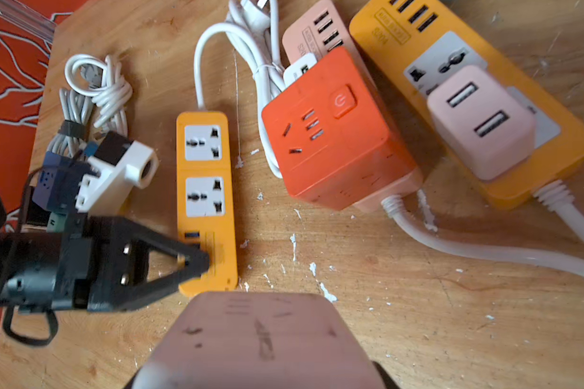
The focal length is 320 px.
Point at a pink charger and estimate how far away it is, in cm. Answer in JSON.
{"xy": [479, 123], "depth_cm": 13.9}
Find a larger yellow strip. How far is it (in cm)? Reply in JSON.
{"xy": [543, 152], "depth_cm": 15.9}
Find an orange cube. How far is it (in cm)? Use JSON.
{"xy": [335, 133], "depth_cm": 16.3}
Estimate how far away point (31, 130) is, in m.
0.721
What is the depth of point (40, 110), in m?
0.674
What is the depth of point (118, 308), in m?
0.246
